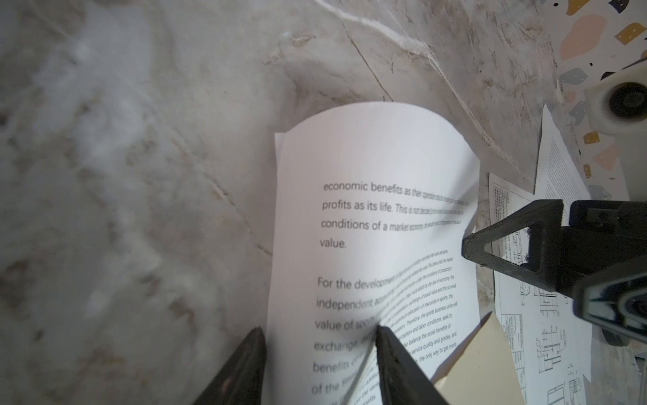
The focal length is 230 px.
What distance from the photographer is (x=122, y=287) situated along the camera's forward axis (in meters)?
0.078

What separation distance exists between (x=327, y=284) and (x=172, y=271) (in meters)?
0.059

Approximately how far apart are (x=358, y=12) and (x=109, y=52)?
0.146 meters

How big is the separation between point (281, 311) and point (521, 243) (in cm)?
27.0

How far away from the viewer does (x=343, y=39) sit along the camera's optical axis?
0.480ft

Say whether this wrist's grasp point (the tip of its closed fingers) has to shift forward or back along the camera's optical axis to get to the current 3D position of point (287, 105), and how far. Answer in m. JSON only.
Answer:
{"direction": "forward", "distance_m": 0.025}

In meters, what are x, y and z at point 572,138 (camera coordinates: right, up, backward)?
(0.441, 0.120, -0.395)

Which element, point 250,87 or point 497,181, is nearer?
point 250,87

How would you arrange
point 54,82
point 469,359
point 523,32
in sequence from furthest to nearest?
point 523,32 > point 469,359 > point 54,82

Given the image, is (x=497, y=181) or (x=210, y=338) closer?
(x=210, y=338)

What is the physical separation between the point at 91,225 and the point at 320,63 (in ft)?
0.423

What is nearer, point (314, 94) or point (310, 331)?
point (310, 331)

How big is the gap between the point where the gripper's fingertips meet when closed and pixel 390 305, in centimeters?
3.9

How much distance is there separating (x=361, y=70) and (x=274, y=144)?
84 millimetres

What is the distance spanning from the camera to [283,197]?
106mm

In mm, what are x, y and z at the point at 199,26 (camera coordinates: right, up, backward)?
(-53, 78, -102)

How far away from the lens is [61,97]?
0.076 m

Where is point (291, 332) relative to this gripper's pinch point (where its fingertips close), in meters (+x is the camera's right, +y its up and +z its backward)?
(-0.010, 0.006, 0.004)

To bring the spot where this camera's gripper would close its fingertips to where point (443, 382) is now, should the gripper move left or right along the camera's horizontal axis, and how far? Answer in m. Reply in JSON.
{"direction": "right", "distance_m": 0.084}

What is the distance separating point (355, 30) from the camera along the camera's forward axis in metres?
0.153

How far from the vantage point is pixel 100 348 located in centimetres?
7.4

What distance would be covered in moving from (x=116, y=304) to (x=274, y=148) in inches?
3.25

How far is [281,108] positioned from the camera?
0.117 metres

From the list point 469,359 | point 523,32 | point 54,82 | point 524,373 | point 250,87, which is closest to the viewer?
point 54,82

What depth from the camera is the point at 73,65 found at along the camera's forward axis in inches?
3.11

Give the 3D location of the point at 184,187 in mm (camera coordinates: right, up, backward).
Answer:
(-54, 9, -91)

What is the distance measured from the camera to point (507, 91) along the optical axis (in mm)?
275
